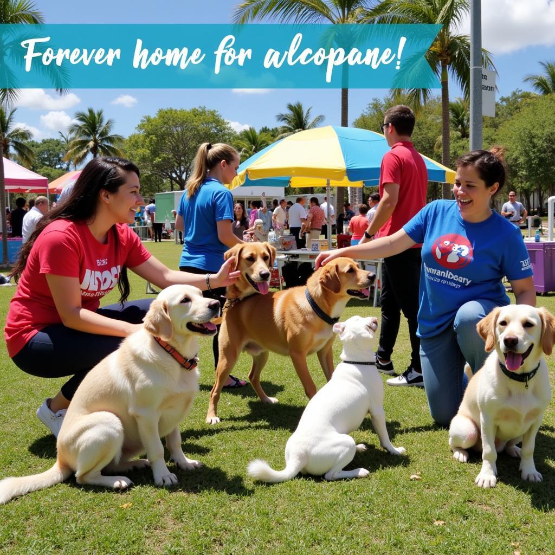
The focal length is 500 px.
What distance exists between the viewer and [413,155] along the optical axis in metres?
5.33

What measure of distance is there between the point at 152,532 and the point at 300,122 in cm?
5806

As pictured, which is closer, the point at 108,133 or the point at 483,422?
the point at 483,422

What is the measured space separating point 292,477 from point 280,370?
2874 mm

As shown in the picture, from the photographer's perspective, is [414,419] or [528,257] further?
[414,419]

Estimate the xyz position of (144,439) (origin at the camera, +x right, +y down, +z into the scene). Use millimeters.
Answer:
(-816, 996, 3068)

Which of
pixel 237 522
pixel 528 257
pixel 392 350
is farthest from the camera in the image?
pixel 392 350

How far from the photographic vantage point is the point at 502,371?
301 centimetres

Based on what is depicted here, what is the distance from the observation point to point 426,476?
317 cm

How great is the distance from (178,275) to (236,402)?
4.74 feet

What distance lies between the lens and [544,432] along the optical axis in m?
3.87

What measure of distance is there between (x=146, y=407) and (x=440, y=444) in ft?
7.08

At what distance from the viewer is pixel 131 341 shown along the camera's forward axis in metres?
3.15

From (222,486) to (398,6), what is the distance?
19553 millimetres

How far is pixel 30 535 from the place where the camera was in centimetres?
262

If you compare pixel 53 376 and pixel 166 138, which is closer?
pixel 53 376

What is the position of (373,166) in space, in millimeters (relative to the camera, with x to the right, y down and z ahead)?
(1995, -2311, 10430)

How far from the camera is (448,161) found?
802 inches

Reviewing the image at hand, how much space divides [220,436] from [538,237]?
9.45m

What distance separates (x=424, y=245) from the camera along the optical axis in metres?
4.04

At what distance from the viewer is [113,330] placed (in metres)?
3.50

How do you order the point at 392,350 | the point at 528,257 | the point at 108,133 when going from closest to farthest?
1. the point at 528,257
2. the point at 392,350
3. the point at 108,133

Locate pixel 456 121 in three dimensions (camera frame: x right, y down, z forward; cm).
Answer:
(1948, -1706, 5456)
